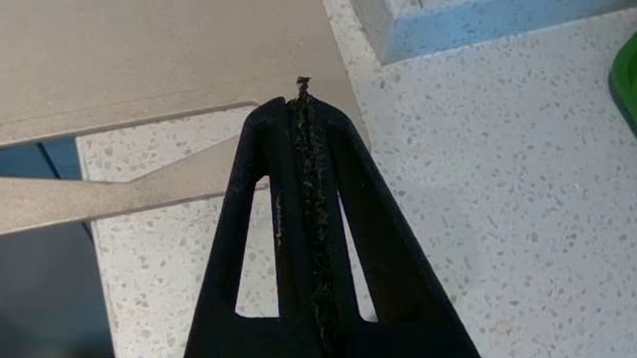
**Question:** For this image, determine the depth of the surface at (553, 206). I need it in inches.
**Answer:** 13.2 in.

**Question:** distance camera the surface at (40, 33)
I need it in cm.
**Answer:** 33.8 cm.

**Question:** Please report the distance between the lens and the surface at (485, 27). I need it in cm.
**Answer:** The camera is 35.8 cm from the surface at (485, 27).

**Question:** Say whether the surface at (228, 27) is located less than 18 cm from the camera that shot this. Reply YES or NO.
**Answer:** NO

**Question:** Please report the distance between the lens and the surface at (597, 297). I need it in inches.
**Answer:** The depth is 12.4 in.

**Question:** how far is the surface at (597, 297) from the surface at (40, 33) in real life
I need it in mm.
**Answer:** Just about 306 mm.

